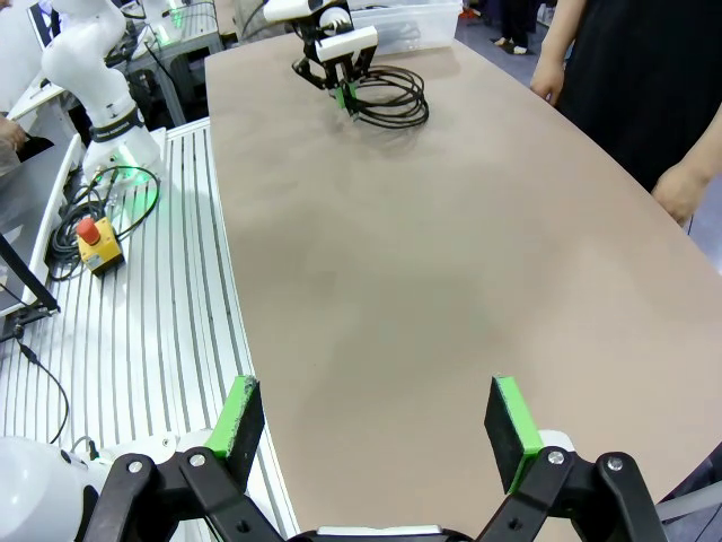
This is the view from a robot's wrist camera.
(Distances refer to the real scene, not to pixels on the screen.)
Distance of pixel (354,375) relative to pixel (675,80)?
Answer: approximately 25.3 inches
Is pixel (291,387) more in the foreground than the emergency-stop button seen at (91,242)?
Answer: yep
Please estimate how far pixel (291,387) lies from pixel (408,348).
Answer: approximately 4.6 inches
